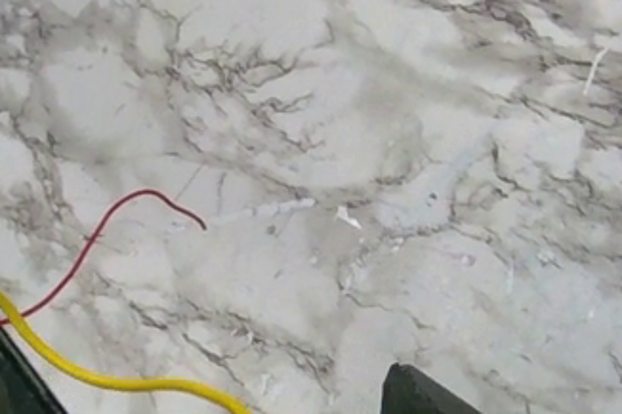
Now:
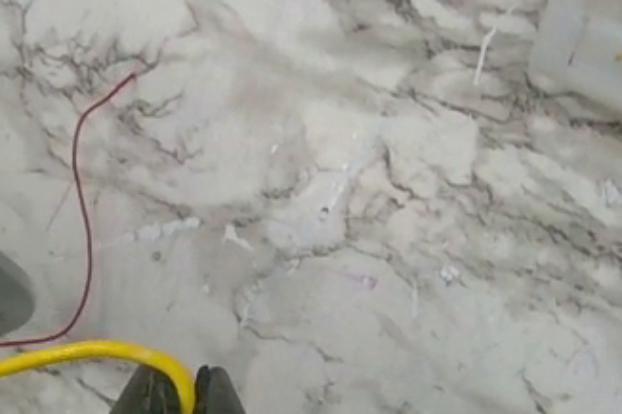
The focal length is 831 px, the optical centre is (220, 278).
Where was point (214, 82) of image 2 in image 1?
[342, 86]
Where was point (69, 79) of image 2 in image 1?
[212, 79]
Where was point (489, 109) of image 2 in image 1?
[596, 115]
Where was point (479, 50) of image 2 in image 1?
[591, 65]
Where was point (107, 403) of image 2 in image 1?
[208, 357]
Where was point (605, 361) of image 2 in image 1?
out of view
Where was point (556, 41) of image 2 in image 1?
out of view
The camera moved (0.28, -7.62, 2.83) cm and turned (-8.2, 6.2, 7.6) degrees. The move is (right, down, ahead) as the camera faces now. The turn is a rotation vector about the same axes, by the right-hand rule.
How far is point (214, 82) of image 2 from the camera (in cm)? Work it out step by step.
Same point in image 1: (342, 86)
Lens distortion: small
Corrected for the turn = (342, 86) rotated by (8.2, -6.2, -7.6) degrees = (219, -51)
Shift in y = -51 − 82 = -133 px
Pixels from centre = -51 − 278 = -329 px
Depth = (focal length × move down − pixels from centre × move ahead) / shift = (831 × (-7.62) − (-329) × 2.83) / (-133) = (-6332.22 − (-931.07)) / (-133) = -5401.15 / (-133) = 40.6 cm
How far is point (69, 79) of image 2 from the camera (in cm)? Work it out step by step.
Same point in image 1: (212, 79)
Lens distortion: small
Corrected for the turn = (212, 79) rotated by (8.2, -6.2, -7.6) degrees = (83, -45)
Shift in y = -45 − 79 = -124 px
Pixels from centre = -45 − 278 = -323 px
Depth = (focal length × move down − pixels from centre × move ahead) / shift = (831 × (-7.62) − (-323) × 2.83) / (-124) = (-6332.22 − (-914.09)) / (-124) = -5418.13 / (-124) = 43.7 cm
